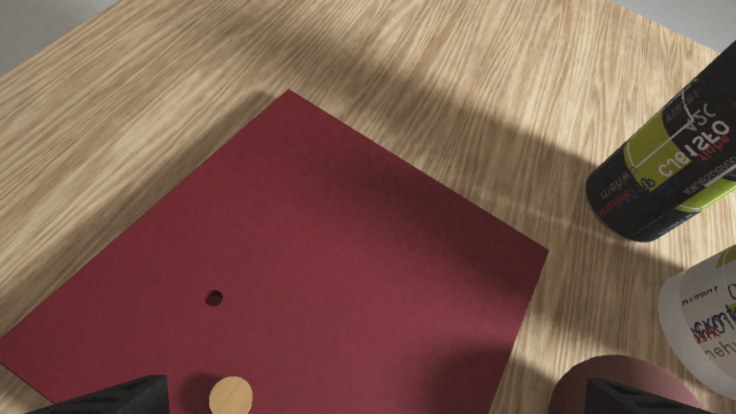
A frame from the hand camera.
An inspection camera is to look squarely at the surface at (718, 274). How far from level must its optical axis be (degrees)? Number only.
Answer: 0
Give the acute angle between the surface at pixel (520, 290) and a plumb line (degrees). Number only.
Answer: 90
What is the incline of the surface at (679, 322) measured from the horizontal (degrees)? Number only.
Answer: 90
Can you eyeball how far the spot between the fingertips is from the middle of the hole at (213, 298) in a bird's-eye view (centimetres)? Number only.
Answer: 6.7
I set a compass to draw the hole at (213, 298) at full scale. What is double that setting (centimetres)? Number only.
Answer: 0.7
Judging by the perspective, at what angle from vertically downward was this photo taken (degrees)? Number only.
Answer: 35
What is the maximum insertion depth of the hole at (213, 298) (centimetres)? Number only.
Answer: 0.6
